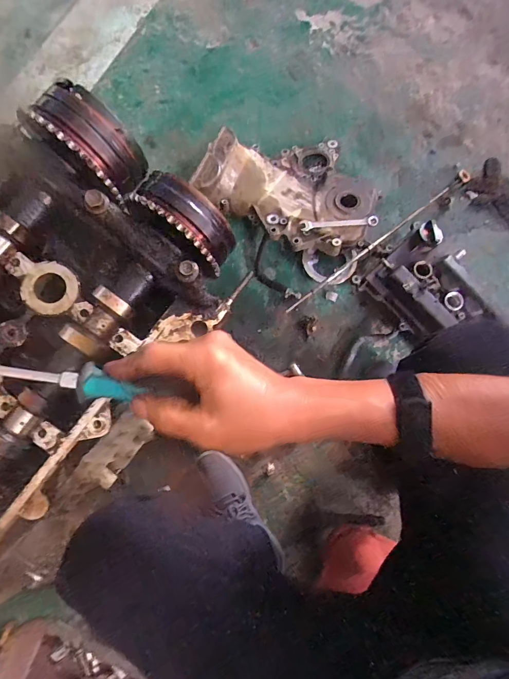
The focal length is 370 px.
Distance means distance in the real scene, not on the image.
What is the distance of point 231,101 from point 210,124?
87 mm

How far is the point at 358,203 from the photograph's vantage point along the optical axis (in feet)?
2.59

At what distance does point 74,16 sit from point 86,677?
162.6 centimetres

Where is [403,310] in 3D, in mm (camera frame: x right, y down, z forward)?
(305, -59, 744)

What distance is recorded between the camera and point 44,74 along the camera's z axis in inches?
42.11

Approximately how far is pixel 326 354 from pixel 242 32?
0.96 metres

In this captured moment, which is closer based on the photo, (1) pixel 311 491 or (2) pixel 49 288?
(2) pixel 49 288

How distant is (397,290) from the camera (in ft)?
2.39

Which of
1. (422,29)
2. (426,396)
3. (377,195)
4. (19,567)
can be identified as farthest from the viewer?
(422,29)

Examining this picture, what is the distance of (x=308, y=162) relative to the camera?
0.88m

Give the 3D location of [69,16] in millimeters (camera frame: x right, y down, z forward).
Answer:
(-540, -943, 1066)

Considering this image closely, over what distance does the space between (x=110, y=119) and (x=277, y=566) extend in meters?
0.66

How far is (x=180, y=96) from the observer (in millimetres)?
1012

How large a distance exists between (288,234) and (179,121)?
51.6 centimetres

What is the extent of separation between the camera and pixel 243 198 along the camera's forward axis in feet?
2.64

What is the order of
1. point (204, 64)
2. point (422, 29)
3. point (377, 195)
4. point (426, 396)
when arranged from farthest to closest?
point (204, 64), point (422, 29), point (377, 195), point (426, 396)

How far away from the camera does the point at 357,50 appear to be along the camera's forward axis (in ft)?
3.09

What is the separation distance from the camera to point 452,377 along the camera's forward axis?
0.27m

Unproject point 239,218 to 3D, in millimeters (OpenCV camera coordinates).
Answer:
(-33, -272, 819)

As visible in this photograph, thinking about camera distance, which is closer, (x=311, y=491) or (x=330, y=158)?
(x=311, y=491)

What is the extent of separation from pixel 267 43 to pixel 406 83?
1.303 ft

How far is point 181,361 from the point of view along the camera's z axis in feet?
0.78

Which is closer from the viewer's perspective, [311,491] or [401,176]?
[311,491]
